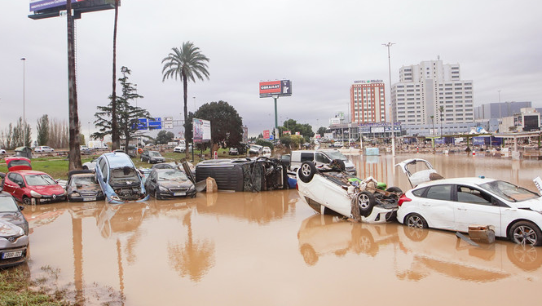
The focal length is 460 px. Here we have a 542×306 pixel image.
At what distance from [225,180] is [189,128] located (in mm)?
47225

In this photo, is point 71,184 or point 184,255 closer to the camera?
point 184,255

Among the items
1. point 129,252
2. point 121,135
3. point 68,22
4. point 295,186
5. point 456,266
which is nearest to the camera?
point 456,266

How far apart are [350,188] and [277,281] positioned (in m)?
6.33

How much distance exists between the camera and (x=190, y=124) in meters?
73.2

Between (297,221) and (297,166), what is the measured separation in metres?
10.7

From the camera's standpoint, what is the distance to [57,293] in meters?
6.99

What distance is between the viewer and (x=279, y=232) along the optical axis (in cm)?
1245

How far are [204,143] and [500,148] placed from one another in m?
39.8

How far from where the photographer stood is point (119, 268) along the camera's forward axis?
8.86 meters

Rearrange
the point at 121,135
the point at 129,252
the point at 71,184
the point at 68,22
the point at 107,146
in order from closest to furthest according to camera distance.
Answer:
the point at 129,252
the point at 71,184
the point at 68,22
the point at 121,135
the point at 107,146

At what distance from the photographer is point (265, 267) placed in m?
8.78

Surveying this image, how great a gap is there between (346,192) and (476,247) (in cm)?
437

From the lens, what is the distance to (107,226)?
45.4ft

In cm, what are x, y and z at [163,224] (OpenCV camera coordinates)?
(-340, 227, 1418)

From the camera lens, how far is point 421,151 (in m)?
68.7

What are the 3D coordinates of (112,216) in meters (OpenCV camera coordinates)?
(-5.63, 2.26, 15.85)

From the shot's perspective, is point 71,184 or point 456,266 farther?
point 71,184

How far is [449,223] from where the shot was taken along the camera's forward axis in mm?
11007

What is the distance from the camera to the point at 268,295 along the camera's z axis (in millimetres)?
7020

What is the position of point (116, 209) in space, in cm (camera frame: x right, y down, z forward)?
(-611, 224, 1777)

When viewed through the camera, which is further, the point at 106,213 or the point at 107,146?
the point at 107,146

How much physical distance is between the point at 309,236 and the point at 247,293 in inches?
189
